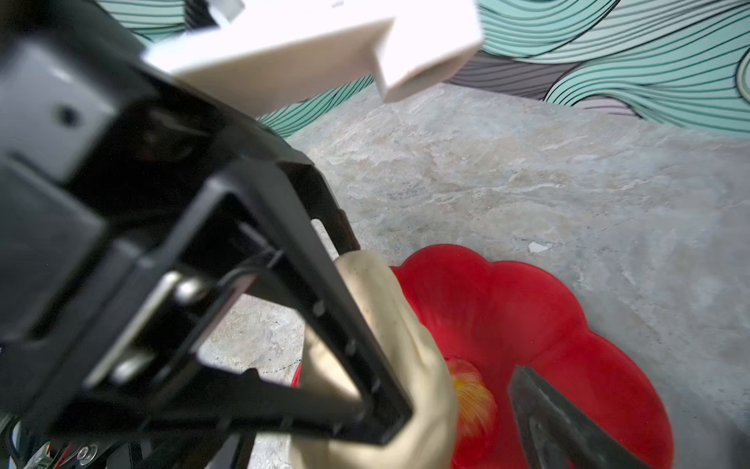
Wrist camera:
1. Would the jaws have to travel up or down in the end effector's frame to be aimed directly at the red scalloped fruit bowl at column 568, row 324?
down
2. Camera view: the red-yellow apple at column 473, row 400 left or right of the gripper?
right
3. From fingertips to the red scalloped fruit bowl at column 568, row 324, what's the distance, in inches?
7.5 in
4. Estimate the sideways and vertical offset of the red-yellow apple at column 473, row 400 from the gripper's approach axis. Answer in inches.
right: 2.3 in; down: 3.3 in
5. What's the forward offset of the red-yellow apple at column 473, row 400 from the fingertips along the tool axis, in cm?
4.6 cm
